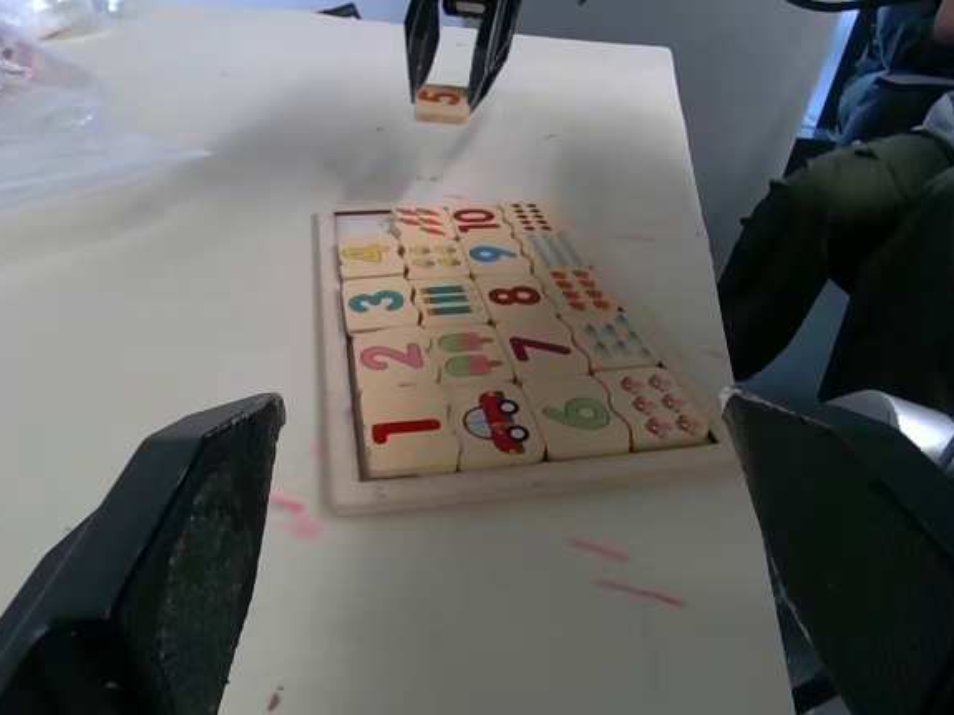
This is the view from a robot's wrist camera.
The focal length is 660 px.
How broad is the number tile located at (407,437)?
2.6 cm
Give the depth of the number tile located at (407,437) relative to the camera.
20.2 cm
